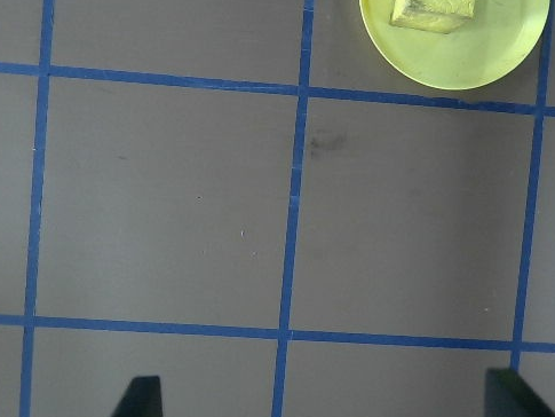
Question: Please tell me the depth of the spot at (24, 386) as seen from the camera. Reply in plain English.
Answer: 51.6cm, roughly.

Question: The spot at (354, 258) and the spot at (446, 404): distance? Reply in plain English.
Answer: I get 17.9cm.

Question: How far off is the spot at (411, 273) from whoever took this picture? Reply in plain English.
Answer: I'd say 52.6cm.

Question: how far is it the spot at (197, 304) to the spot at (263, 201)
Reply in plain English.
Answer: Straight line: 11.9cm.

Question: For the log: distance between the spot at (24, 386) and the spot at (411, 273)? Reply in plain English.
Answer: Looks like 39.0cm.

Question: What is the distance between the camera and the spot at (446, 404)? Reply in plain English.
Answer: It's 54.2cm away.

